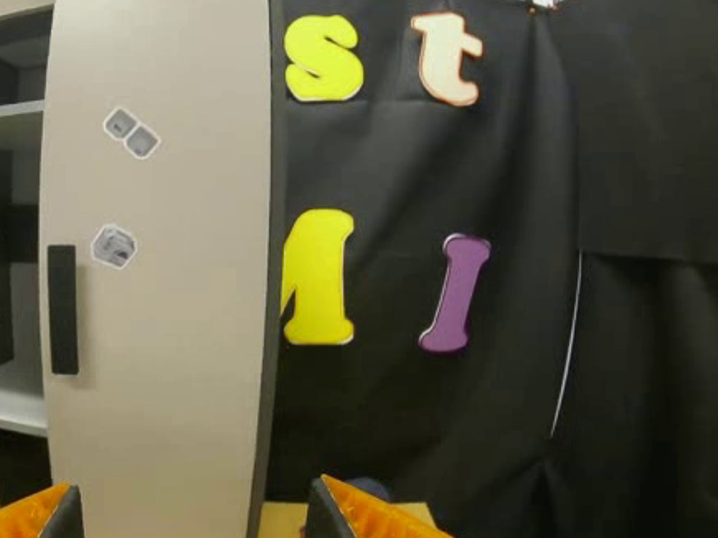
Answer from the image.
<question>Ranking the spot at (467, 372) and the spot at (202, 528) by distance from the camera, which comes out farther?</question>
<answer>spot at (467, 372)</answer>
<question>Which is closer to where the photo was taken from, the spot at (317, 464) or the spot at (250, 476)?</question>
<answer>spot at (250, 476)</answer>
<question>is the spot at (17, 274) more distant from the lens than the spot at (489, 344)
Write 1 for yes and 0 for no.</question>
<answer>0</answer>
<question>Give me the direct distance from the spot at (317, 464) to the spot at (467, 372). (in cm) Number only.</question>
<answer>43.5</answer>
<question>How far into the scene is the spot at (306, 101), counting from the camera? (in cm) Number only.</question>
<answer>104.7</answer>
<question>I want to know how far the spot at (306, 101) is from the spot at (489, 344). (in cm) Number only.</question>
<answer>74.4</answer>
